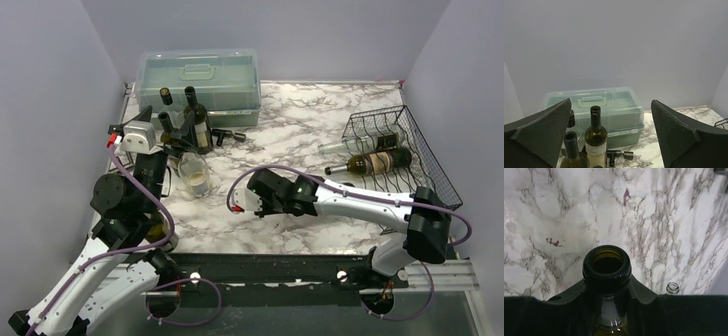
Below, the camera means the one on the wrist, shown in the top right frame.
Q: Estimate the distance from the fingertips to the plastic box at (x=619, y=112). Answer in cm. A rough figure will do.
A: 39 cm
